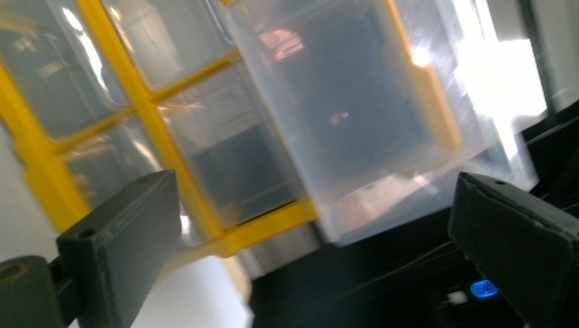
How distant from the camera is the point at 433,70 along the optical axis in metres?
0.205

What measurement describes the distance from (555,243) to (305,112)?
173mm

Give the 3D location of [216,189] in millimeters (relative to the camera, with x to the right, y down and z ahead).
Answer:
(-58, 21, 239)

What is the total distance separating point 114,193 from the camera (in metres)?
0.251

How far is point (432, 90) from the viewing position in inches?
8.17

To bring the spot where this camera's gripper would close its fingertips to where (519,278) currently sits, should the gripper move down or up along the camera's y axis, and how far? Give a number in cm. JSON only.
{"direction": "down", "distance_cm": 2.2}

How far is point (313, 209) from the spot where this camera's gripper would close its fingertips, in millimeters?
121

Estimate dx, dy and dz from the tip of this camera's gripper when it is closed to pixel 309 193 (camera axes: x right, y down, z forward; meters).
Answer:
(0.007, 0.016, 0.114)

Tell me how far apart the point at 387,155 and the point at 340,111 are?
4.7cm

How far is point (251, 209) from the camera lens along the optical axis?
0.788 feet

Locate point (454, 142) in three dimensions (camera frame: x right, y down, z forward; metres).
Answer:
(0.120, -0.015, 0.214)

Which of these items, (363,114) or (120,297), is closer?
(120,297)

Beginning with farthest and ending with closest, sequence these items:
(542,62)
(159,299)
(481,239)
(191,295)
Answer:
(542,62) > (191,295) > (159,299) > (481,239)

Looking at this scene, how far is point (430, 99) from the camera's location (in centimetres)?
20.9

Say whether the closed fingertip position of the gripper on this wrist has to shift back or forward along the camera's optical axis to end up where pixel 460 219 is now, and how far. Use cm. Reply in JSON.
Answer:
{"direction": "back", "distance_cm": 2.1}

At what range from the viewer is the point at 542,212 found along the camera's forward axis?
69 mm

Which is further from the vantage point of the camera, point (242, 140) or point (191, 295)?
point (191, 295)

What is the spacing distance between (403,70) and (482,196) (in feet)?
0.487

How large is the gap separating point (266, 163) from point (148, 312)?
203 mm

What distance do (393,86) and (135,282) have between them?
19.8 centimetres

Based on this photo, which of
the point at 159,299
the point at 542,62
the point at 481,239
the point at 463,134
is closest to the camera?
the point at 481,239

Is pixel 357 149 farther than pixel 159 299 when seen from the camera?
No

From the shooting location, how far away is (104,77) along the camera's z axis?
0.718 feet

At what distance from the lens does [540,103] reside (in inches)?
63.95

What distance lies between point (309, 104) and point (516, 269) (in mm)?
168

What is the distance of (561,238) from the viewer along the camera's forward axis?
6.1 centimetres

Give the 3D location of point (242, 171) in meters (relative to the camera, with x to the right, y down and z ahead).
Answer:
(-0.037, 0.006, 0.236)
